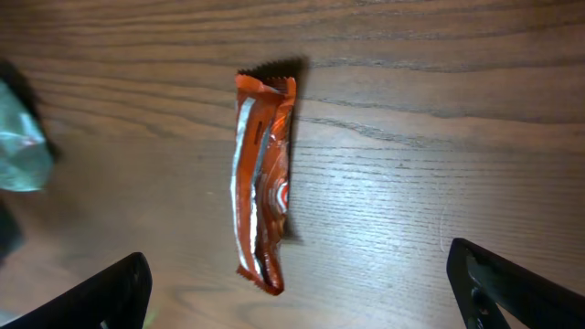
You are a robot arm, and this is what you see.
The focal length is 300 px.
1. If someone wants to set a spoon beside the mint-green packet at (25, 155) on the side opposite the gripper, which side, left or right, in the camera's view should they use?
Left
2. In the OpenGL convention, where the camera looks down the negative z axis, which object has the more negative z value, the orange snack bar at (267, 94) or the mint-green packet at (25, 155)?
The mint-green packet
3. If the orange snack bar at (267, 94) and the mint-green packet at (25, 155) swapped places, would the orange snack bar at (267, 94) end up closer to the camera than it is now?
No
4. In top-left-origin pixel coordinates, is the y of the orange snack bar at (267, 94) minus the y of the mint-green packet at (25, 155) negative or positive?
Negative
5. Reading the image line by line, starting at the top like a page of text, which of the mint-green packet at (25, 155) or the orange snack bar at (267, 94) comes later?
The mint-green packet
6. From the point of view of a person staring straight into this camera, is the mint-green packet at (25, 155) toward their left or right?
Right
